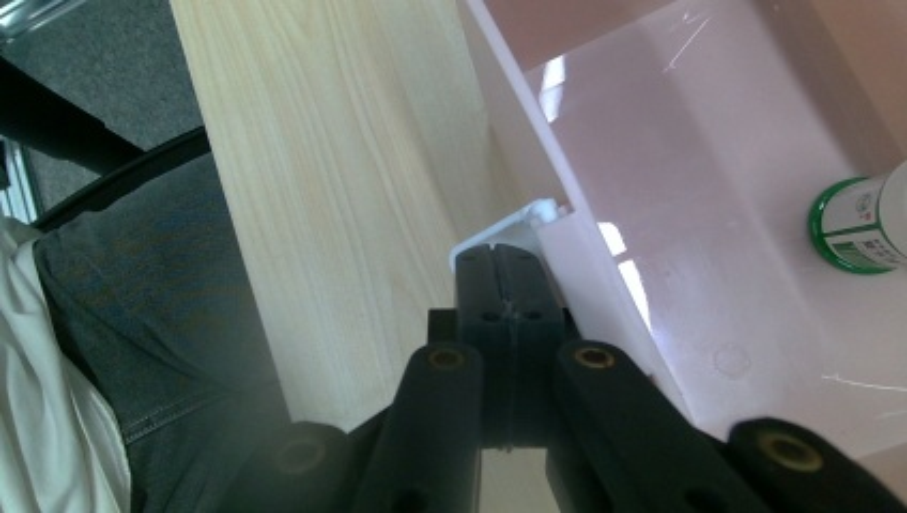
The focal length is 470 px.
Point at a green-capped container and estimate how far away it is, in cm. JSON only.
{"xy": [858, 214], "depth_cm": 16.1}
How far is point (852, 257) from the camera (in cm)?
17.2
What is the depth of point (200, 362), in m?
0.325
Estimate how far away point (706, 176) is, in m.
0.198
